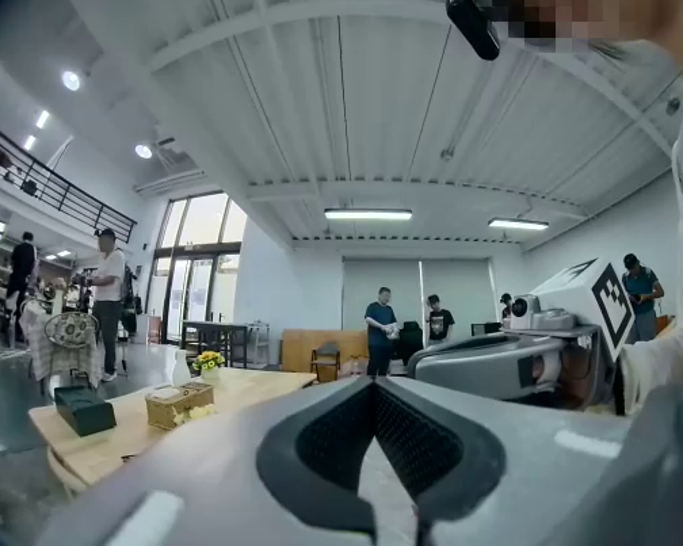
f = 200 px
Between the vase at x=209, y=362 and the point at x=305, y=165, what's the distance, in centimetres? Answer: 215.9
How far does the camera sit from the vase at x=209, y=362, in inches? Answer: 44.0
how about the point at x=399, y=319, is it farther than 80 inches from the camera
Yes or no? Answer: yes
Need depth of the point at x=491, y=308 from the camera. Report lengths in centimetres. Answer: 379.2
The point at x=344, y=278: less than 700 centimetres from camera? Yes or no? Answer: yes
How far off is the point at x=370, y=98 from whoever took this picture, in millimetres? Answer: 1368
